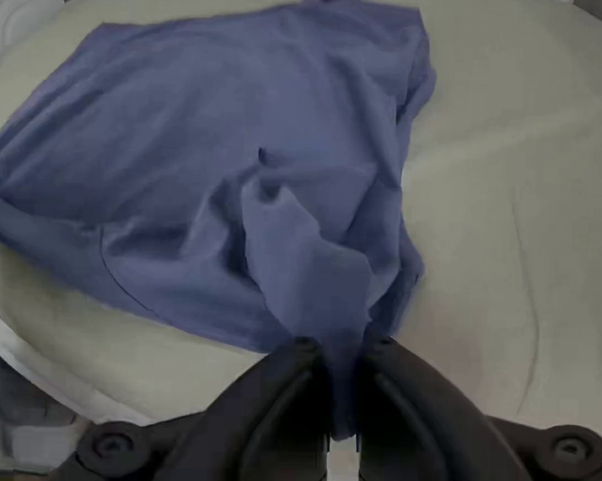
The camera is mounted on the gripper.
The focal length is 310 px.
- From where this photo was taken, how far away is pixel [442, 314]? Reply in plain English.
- The estimated depth of pixel [442, 314] from the camera is 175mm.
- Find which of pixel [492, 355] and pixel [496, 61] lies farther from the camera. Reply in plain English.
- Out of pixel [492, 355] and pixel [496, 61], the one further from the camera is pixel [496, 61].
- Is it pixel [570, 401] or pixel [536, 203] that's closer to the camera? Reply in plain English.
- Of pixel [570, 401] and pixel [536, 203], the camera is closer to pixel [570, 401].
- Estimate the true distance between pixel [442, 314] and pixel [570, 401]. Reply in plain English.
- The segment joining pixel [442, 314] and pixel [570, 401] has a length of 111mm.
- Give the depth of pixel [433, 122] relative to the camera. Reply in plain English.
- Pixel [433, 122] is at a depth of 253mm.
